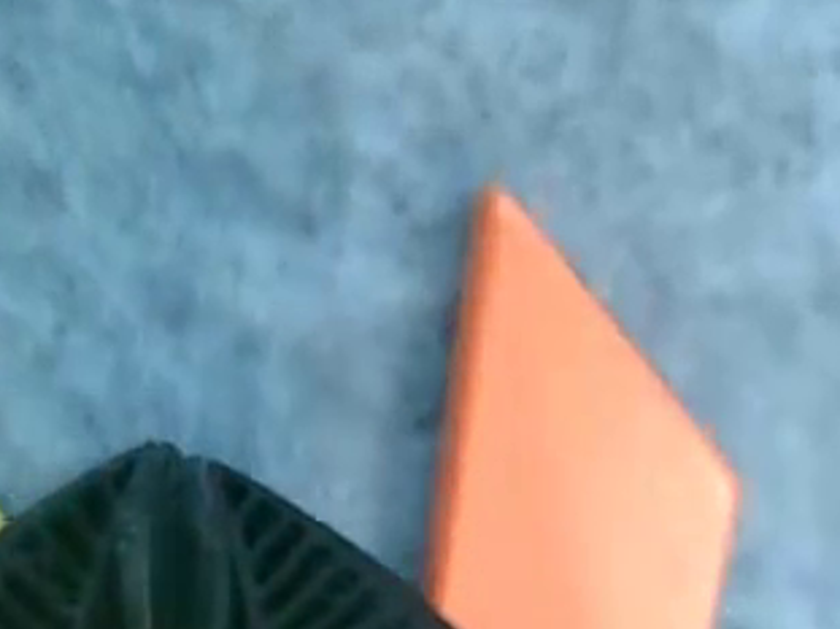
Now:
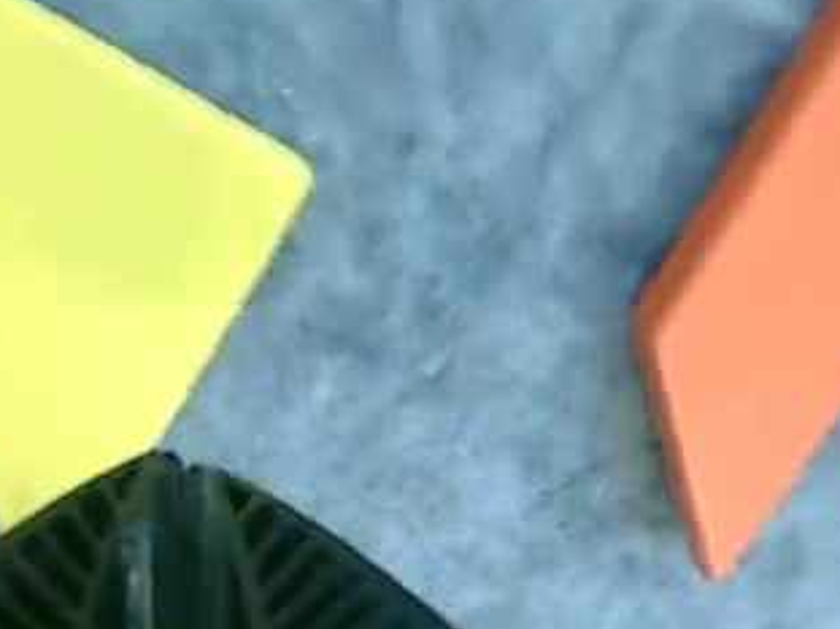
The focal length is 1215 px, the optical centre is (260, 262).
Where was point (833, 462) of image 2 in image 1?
out of view
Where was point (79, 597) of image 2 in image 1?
on the gripper
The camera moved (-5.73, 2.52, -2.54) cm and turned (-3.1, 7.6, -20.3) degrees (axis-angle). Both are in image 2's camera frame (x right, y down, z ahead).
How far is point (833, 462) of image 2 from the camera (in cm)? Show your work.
Match in image 1: out of view, so can't triangulate
Depth by eye ≈ 15.5 cm
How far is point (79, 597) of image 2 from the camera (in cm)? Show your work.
Match in image 1: it moves with the camera, so can't triangulate
Depth by eye ≈ 10.1 cm
